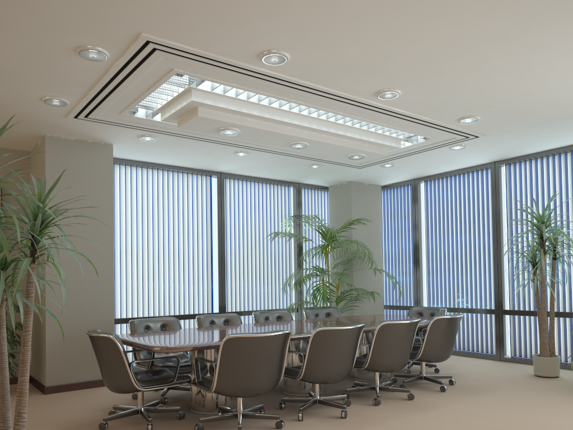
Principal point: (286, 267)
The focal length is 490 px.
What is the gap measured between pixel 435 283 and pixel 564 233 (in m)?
2.57

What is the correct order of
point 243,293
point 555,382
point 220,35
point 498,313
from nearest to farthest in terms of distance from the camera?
point 220,35 → point 555,382 → point 498,313 → point 243,293

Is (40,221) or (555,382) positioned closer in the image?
(40,221)

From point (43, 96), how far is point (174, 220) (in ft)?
10.2

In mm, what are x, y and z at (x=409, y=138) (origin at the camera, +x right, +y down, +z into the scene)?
(1555, -1639, 6249)

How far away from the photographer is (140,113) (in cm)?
526

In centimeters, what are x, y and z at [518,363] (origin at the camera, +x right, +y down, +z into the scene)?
(341, 140, 726)

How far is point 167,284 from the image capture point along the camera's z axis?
24.6 ft

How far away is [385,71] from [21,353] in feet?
11.5

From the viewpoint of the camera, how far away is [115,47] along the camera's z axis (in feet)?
12.2

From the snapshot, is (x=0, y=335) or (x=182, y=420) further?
(x=182, y=420)

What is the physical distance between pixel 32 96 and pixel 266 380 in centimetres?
342

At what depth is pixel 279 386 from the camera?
594 centimetres

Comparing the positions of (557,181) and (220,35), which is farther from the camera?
(557,181)

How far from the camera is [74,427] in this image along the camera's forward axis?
4380 mm

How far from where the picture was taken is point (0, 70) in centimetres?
407

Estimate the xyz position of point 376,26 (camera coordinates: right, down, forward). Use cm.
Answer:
(63, -169, 345)

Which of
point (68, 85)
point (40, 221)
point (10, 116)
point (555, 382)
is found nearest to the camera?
point (40, 221)

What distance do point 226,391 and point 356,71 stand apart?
114 inches

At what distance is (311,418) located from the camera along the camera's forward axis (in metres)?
4.54

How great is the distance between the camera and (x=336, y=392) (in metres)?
5.59

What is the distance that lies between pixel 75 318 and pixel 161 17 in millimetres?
3895

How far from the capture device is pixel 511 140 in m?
6.42
